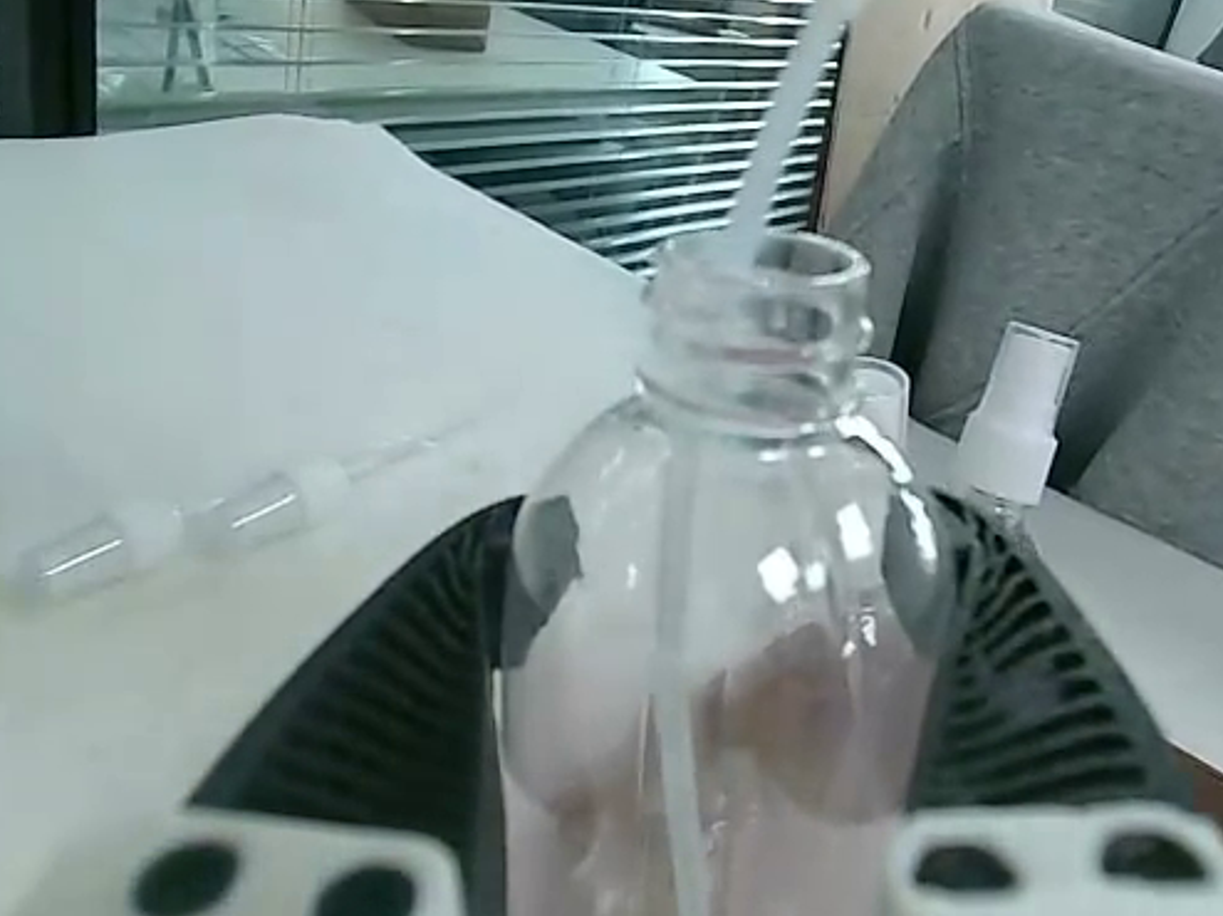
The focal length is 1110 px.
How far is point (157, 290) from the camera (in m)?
0.49
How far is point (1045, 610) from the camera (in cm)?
10.6
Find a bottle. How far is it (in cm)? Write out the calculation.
Position in the image: (731, 595)
Edge pixels: (508, 583), (951, 583)
Span in the image = 951 - 508 = 443 px
Actual span ~ 4.4 cm
Depth = focal length * actual span / span in the image = 1110 * 4.4 / 443 = 11.0 cm
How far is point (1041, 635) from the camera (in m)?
0.10
